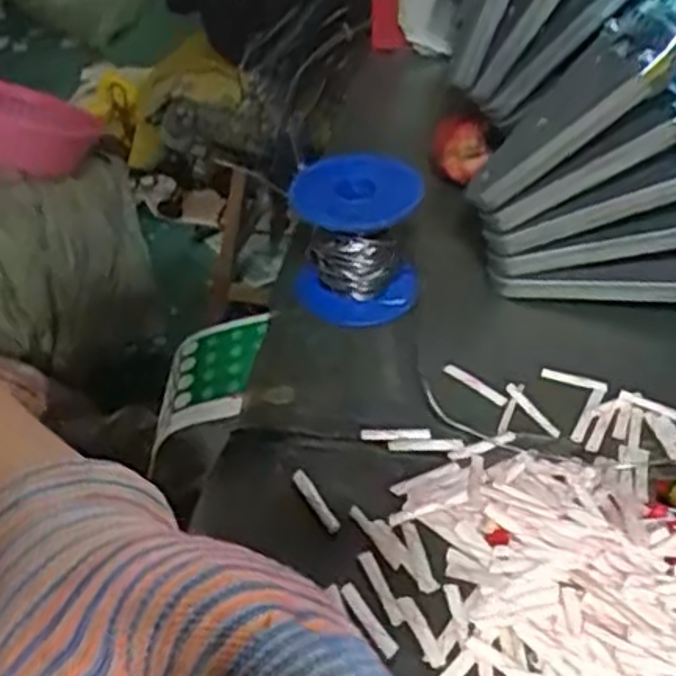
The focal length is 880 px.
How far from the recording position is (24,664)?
0.189 m

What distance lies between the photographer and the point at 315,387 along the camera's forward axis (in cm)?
40.6

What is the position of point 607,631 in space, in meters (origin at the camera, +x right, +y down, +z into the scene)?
(0.092, 0.100, 0.297)

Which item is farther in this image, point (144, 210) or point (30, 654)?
point (144, 210)

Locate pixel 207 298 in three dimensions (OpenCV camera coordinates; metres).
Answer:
(-0.255, -0.078, 1.737)

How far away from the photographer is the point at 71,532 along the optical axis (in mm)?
213

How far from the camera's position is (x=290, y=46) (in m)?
0.724

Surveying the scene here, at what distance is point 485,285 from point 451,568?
0.183 m

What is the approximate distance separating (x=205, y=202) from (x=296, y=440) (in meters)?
1.589

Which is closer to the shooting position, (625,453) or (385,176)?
(625,453)

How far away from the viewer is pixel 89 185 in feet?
5.644

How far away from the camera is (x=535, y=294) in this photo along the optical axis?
0.455 metres

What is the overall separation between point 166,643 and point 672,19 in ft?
1.229

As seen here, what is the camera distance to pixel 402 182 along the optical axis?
0.424 metres

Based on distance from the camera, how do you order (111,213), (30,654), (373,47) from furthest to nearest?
(111,213)
(373,47)
(30,654)

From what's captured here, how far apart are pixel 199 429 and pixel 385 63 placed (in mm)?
401

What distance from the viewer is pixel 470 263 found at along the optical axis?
48.8 centimetres

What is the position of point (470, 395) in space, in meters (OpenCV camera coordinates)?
(0.061, 0.026, 0.404)

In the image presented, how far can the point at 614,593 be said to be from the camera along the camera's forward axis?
1.001ft

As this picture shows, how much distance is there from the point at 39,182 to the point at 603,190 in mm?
1371

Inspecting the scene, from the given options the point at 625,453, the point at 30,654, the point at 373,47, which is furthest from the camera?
the point at 373,47

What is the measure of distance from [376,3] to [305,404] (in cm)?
37.4

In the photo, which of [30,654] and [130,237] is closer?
[30,654]
